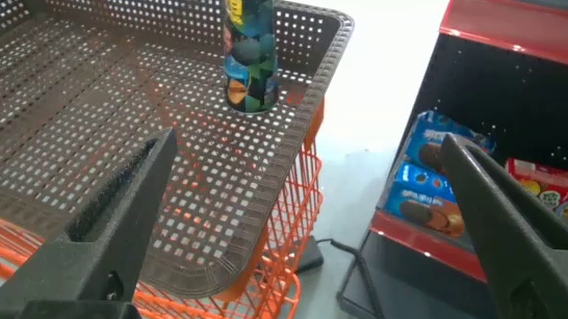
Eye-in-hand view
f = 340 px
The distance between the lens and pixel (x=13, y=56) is 469 mm.
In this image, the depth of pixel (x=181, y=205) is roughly 333 mm.
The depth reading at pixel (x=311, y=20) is 406 mm.
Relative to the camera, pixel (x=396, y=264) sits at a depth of 960 mm.
